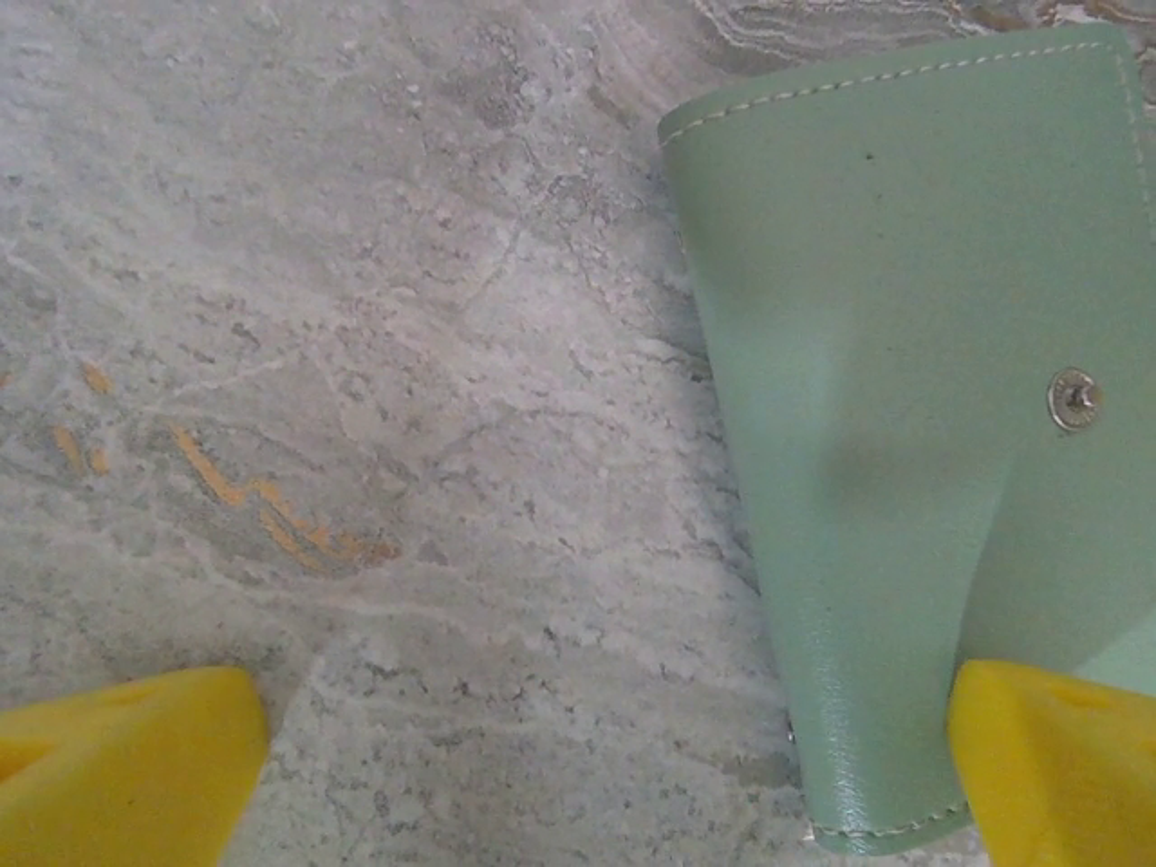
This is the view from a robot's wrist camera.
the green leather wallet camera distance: 0.094 metres
